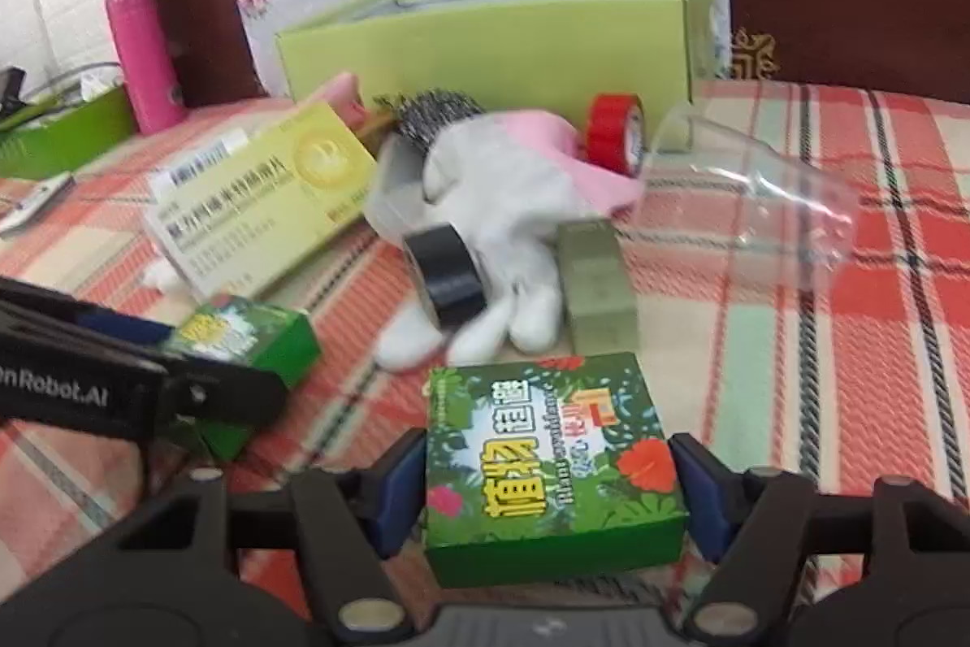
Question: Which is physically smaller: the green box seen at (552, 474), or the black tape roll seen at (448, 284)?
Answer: The black tape roll.

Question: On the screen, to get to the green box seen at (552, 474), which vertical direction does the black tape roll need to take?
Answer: Down.

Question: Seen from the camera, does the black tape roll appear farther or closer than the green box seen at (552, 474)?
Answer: Farther.

